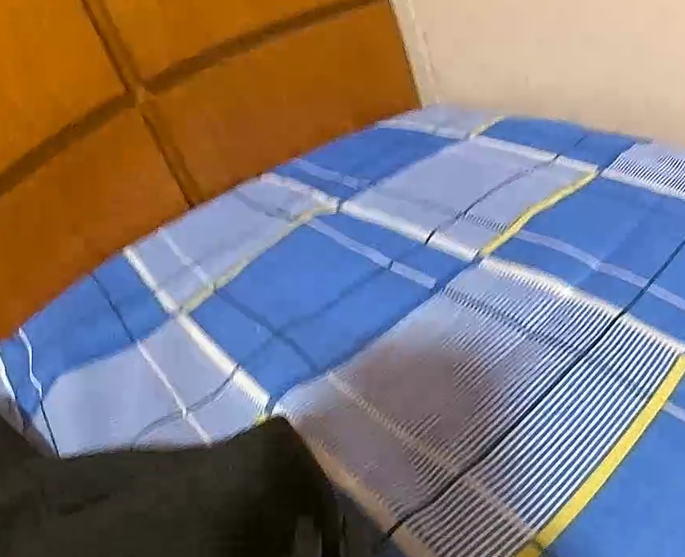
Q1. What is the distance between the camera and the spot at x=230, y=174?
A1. Roughly 51.9 cm.

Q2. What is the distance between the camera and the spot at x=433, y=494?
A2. Roughly 18.4 cm.

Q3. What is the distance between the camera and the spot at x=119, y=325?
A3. Roughly 35.6 cm.

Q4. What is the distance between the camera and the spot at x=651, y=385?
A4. Roughly 19.4 cm.

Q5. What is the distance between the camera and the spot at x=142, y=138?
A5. Roughly 44.9 cm.

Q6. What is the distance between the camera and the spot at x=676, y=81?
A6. Roughly 37.5 cm.

